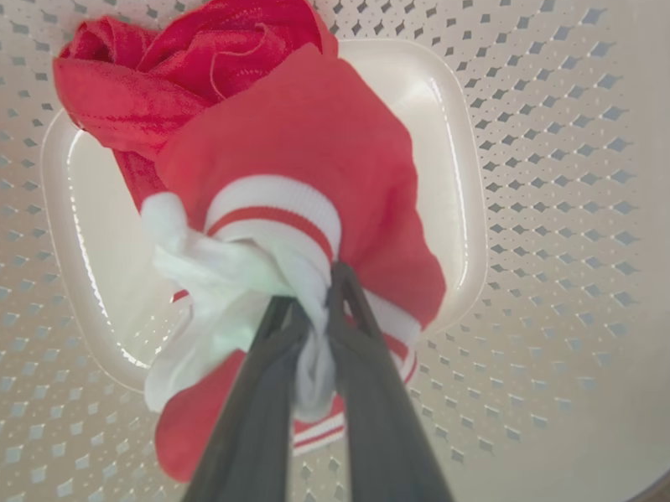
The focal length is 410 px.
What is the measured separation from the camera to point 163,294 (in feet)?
0.816

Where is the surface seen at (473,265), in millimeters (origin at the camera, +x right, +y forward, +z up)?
(91, 274, -9)

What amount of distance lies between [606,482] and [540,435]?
0.104ft

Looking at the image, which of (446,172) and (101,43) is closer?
(101,43)

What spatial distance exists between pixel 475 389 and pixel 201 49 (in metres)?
0.218

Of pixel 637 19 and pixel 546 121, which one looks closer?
pixel 637 19

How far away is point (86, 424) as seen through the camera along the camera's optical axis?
0.190 meters

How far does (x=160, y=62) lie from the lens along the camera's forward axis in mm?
196

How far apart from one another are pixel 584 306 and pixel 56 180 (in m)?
0.277

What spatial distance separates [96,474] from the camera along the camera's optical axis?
0.565ft

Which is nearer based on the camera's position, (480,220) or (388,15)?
(388,15)

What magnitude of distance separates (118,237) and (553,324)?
0.248 m

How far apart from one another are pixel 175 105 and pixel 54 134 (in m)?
0.069

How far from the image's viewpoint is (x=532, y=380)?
20.7 cm

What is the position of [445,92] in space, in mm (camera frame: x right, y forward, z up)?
(67, 253, 97)

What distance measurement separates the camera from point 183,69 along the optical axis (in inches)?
7.64

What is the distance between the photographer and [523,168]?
0.237m

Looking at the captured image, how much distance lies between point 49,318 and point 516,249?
257 millimetres

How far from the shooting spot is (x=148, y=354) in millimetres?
247

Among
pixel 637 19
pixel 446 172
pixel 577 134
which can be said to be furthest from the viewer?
pixel 446 172

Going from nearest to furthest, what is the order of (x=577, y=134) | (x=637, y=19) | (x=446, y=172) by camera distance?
1. (x=637, y=19)
2. (x=577, y=134)
3. (x=446, y=172)

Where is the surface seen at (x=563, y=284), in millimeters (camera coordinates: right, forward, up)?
(121, 220, -18)

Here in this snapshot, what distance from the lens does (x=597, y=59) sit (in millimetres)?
177
